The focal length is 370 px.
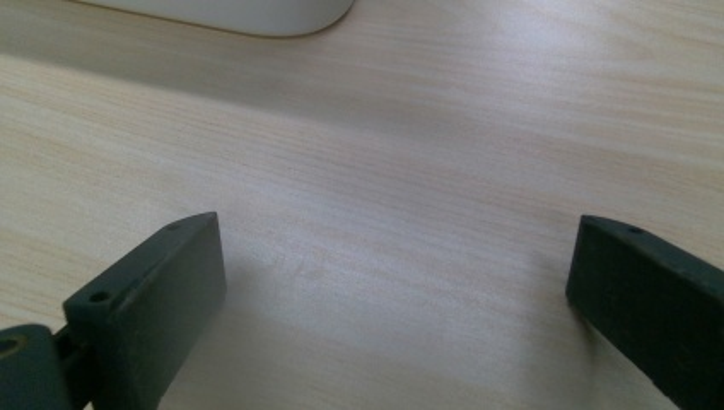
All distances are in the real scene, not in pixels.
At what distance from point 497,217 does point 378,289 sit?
4.3cm

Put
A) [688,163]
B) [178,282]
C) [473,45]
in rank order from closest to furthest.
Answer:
[178,282]
[688,163]
[473,45]

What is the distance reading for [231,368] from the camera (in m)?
0.094

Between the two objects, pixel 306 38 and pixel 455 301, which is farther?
pixel 306 38

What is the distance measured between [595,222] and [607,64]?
0.312 feet

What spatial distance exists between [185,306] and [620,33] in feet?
0.597

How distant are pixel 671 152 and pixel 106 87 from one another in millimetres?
199

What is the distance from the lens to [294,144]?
0.408 ft

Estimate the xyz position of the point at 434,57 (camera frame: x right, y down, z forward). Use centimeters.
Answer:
(2.8, -5.7, 14.2)

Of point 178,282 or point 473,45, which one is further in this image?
point 473,45

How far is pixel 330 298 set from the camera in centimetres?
10.2

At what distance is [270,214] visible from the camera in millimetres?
113

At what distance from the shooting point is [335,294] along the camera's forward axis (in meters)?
0.102

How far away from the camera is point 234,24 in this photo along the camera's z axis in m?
0.140

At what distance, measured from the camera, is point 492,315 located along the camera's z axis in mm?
100

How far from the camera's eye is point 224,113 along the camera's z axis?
0.427 feet

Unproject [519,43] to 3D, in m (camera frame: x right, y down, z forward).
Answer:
(0.063, -0.064, 0.146)

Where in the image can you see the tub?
(248,14)
